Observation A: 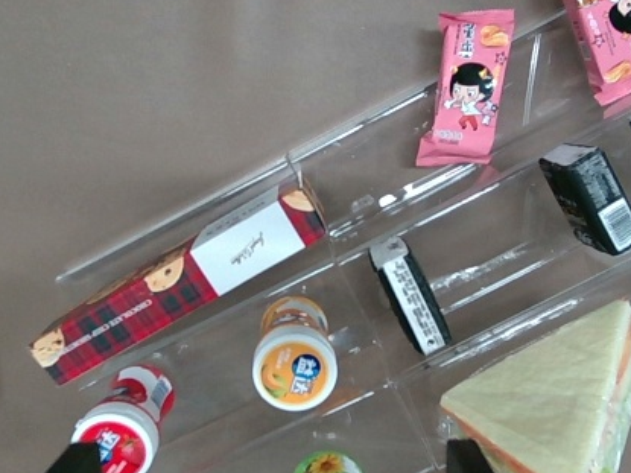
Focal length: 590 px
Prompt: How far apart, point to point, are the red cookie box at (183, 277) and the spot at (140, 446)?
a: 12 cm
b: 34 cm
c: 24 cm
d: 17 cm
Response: a

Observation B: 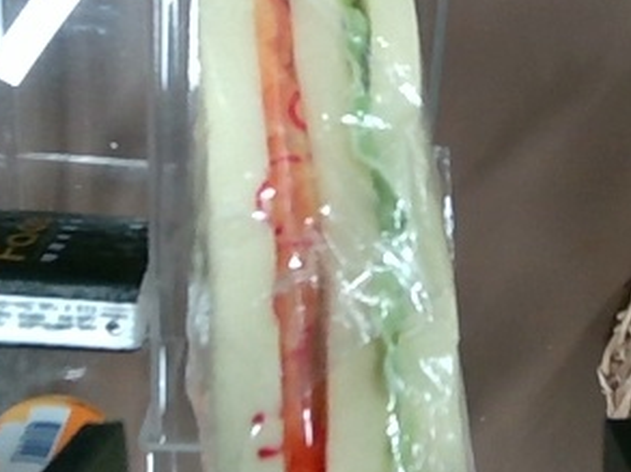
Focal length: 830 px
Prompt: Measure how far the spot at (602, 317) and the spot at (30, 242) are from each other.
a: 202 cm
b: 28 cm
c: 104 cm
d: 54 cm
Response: b

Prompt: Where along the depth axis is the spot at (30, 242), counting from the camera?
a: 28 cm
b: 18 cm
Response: a

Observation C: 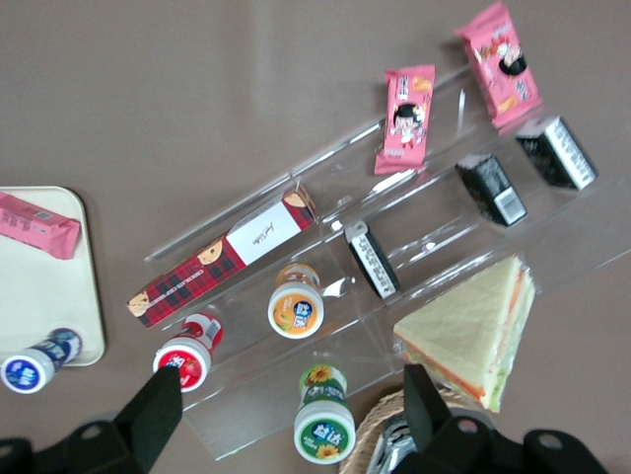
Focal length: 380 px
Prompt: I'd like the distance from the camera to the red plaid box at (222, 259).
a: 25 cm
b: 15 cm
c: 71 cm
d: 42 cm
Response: d

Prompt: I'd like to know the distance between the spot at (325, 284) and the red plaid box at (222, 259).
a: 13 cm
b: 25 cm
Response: a

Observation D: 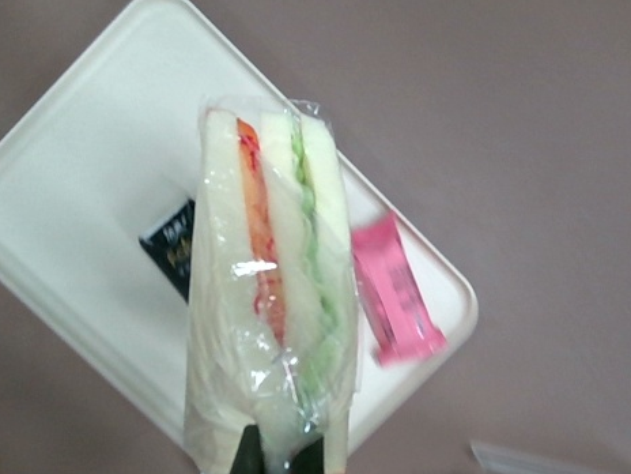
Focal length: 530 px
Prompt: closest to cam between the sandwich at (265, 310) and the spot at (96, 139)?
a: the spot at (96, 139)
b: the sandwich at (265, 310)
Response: b

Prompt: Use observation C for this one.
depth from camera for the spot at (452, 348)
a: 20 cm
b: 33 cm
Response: b

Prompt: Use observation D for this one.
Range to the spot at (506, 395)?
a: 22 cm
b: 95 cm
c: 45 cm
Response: c

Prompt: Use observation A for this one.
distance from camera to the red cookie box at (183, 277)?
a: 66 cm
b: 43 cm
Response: b

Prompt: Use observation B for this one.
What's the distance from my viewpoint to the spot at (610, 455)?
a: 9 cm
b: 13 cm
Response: b

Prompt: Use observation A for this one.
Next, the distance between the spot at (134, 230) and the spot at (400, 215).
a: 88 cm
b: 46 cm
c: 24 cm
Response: c

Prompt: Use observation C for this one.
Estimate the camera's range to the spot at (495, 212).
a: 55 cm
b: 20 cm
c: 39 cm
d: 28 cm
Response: c

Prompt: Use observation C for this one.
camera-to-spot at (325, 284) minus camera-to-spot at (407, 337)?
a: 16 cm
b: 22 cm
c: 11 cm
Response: c

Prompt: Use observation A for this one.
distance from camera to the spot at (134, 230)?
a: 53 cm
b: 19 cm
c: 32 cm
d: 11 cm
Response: a

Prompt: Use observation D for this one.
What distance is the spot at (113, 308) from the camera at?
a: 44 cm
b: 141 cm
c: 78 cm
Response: a

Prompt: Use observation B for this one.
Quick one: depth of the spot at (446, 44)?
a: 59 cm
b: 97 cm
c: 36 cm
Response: c

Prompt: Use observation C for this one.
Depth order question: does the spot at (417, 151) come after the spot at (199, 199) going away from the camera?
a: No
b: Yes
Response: a

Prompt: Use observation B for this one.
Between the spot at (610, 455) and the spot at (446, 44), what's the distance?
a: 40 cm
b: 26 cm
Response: b

